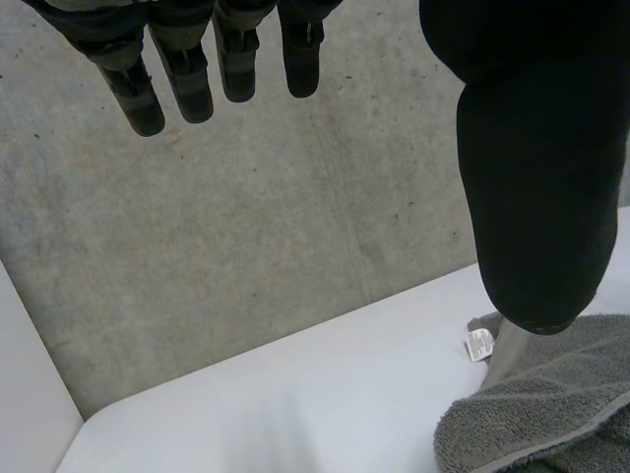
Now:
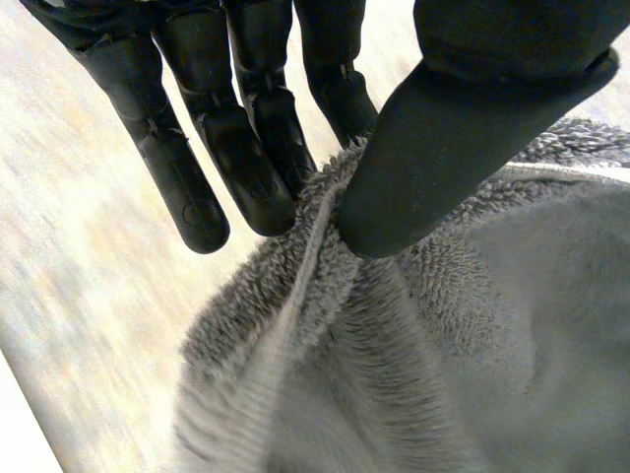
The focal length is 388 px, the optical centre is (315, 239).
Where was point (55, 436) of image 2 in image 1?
[36, 313]
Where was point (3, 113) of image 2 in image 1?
out of view
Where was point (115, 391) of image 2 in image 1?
[88, 286]
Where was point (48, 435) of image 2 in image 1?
[30, 312]
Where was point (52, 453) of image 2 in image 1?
[33, 326]
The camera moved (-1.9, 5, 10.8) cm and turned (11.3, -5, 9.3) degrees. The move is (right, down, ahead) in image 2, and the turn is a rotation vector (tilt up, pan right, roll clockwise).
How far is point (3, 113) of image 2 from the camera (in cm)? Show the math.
Match in image 1: out of view, so can't triangulate
Depth ≈ 53.7 cm
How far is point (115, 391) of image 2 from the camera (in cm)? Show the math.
Match in image 1: (88, 286)
Lens distortion: small
Without the rotation = (88, 286) rotated by (-11.3, 5, -9.3) degrees = (137, 397)
Shift in x = 137 − 115 = 22 px
Pixels from centre = 137 − 315 = -178 px
Depth = (focal length × move right − pixels from centre × move ahead) / shift = (388 × (-1.9) − (-178) × 10.8) / 22 = (-737.2 − (-1922.4)) / 22 = 1185.2 / 22 = 53.9 cm
